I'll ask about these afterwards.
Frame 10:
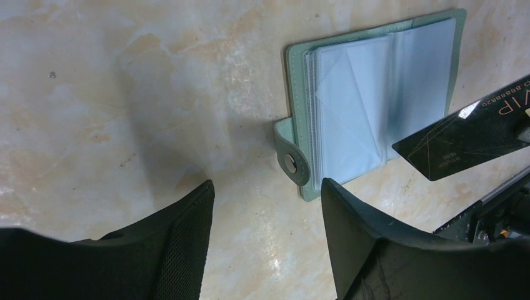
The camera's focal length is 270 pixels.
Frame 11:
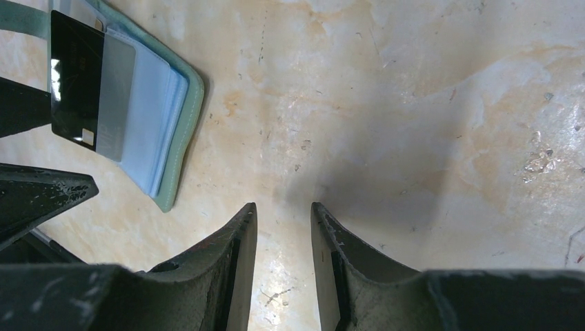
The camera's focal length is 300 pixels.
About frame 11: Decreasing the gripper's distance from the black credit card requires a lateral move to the left.
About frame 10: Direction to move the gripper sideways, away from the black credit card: left.
